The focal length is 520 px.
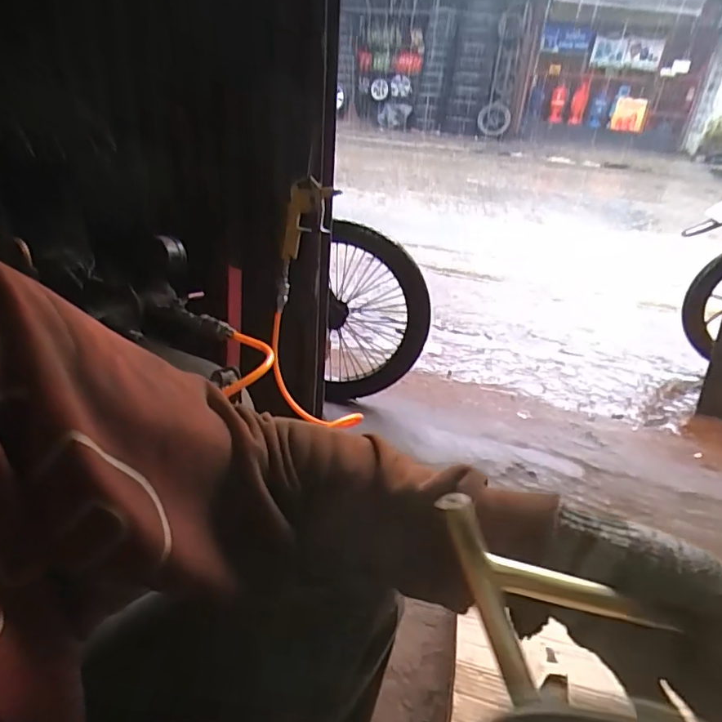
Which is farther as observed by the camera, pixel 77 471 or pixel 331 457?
pixel 331 457

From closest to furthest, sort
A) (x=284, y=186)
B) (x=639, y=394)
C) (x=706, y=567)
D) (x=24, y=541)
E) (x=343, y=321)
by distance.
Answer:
(x=24, y=541) < (x=706, y=567) < (x=284, y=186) < (x=343, y=321) < (x=639, y=394)

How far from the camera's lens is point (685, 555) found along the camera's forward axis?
1.002 feet

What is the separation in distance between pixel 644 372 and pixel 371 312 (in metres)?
1.235

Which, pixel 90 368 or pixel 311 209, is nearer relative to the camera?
pixel 90 368

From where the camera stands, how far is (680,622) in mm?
316

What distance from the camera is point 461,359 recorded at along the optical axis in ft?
6.434

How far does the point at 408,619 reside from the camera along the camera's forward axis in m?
0.856

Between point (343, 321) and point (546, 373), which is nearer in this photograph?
point (343, 321)

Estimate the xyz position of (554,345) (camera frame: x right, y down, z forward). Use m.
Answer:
(0.788, -0.065, 2.135)

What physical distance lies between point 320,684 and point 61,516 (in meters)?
0.282

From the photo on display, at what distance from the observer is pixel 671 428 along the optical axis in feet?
5.394

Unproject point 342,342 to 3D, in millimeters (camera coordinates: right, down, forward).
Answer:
(-47, -47, 1328)

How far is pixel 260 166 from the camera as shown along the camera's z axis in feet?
2.908

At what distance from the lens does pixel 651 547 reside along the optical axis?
12.15 inches

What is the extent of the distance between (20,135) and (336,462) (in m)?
0.461

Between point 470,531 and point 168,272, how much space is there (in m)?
0.505

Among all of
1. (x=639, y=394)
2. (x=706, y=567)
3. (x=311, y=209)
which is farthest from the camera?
(x=639, y=394)

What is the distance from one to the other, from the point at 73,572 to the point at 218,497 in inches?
3.57

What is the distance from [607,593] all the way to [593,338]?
2108 mm

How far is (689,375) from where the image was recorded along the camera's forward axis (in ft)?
6.575

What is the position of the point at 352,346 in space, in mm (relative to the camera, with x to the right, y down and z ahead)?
(-22, -37, 1335)

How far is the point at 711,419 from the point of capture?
172.9 centimetres
